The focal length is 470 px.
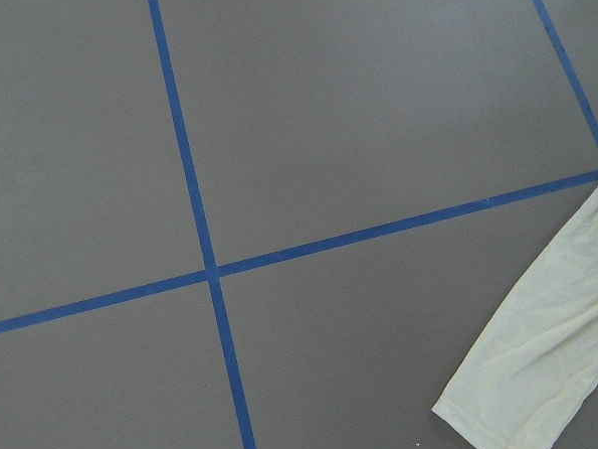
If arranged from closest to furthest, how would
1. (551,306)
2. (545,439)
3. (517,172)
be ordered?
(545,439) → (551,306) → (517,172)

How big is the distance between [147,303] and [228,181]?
0.434 ft

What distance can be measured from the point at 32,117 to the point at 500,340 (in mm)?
482

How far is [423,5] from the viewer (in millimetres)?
498

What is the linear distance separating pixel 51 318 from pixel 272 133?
0.26m

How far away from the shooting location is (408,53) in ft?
1.58

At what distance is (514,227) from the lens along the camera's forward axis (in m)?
0.44

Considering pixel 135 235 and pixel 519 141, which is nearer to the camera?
pixel 135 235

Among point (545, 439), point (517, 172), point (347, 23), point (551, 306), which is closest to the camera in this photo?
point (545, 439)

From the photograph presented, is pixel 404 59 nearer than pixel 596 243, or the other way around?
pixel 596 243

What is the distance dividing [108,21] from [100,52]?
3.7cm

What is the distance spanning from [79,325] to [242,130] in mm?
230

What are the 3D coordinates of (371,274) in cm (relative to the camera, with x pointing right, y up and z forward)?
(6.6, -4.5, 42.5)

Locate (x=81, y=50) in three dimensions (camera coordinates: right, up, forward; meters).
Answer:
(-0.219, 0.175, 0.469)

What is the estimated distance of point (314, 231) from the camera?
1.420 feet

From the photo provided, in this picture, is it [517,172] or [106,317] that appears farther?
[517,172]

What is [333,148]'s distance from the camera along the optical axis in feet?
1.49

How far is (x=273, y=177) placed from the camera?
1.457ft

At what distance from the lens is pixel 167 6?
48.6cm

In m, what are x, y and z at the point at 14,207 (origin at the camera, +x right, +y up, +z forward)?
(-0.262, 0.015, 0.427)

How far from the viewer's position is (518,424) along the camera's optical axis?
0.40 meters

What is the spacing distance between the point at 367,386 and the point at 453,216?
17.4 cm

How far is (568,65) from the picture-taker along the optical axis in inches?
19.15
